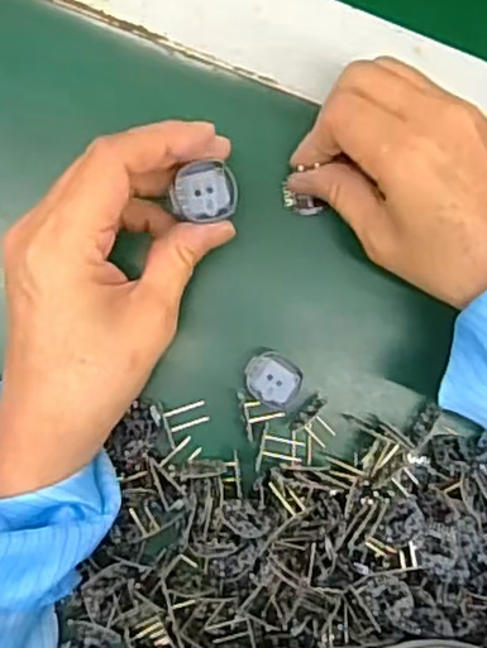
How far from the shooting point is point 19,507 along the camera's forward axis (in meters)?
0.309

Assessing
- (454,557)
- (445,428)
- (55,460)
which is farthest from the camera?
(445,428)

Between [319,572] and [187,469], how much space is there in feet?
0.266

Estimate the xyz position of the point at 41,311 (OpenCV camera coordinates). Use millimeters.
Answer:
(-73, -4, 287)

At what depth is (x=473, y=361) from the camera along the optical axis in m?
0.320

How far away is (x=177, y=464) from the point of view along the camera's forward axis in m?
0.376

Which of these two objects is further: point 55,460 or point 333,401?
point 333,401

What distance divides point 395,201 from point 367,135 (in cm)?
3.0

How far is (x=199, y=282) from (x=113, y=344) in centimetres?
9.8

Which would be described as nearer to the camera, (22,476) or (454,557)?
(22,476)

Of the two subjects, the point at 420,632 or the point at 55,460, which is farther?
the point at 420,632

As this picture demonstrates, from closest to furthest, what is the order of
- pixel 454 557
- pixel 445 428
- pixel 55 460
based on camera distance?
pixel 55 460 < pixel 454 557 < pixel 445 428

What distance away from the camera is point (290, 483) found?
36.7cm

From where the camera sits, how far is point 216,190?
33.5 centimetres

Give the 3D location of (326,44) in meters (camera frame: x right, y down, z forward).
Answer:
(0.040, -0.133, 0.381)

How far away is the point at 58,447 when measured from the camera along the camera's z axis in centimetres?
30.4

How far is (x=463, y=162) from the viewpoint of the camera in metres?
0.307

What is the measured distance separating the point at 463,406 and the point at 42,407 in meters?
0.170

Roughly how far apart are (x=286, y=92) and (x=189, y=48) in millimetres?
50

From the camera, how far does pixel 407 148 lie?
304 mm

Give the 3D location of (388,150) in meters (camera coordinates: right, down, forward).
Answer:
(0.057, -0.068, 0.309)

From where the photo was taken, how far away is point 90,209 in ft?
0.938

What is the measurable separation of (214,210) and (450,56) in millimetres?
147
